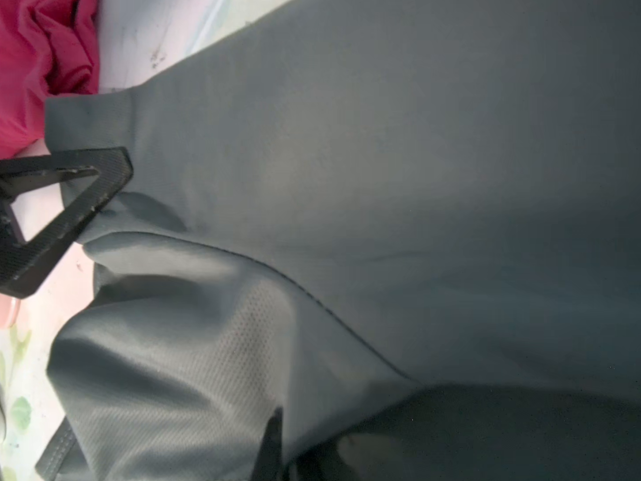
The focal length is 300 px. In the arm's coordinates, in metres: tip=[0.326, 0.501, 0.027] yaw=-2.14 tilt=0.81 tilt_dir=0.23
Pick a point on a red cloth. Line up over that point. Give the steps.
Red cloth: pixel (26, 54)
Spot straight below the gripper: (286, 425)
Offset right in the picture ≈ -0.168 m
Offset up in the picture ≈ 0.172 m
Picture right, in the arm's axes = (cos(yaw), sin(yaw)) = (cos(-2.14), sin(-2.14)) = (-0.539, -0.842)
Picture up, in the arm's axes = (-sin(yaw), cos(yaw)) = (0.842, -0.539)
Move = offset right * picture right + offset up * picture up = -0.168 * (-0.539, -0.842) + 0.172 * (0.842, -0.539) = (0.235, 0.049) m
Target = tip + move = (0.326, 0.501) + (0.235, 0.049) = (0.561, 0.550) m
Distance to move = sqrt(0.235^2 + 0.049^2) = 0.240 m
Lined up to begin with (within 0.02 m)? 0.240 >= 0.02, so no
